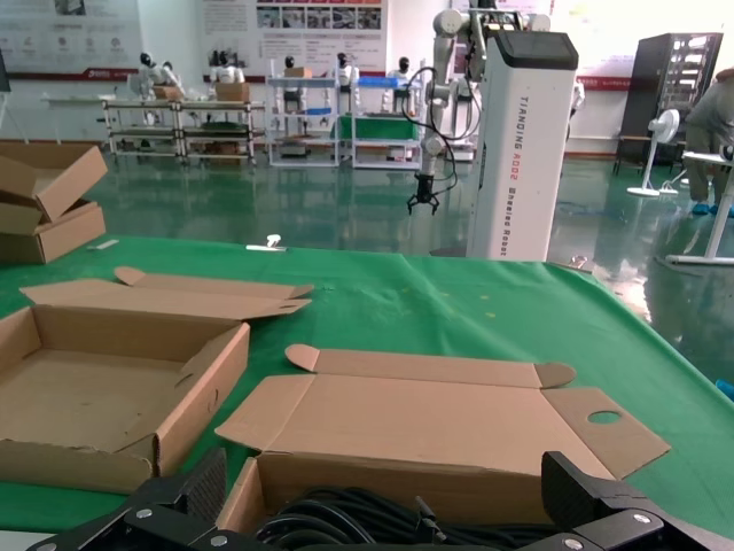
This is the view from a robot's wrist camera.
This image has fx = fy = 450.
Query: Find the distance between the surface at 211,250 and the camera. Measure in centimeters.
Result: 80.3 centimeters.
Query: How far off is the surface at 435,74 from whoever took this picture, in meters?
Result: 1.885 meters.
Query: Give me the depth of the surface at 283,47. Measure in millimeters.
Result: 5413 millimeters.
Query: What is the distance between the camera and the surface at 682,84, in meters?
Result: 4.937 meters.
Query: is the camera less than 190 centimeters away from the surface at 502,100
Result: Yes.
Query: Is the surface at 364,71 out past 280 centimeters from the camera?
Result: Yes.
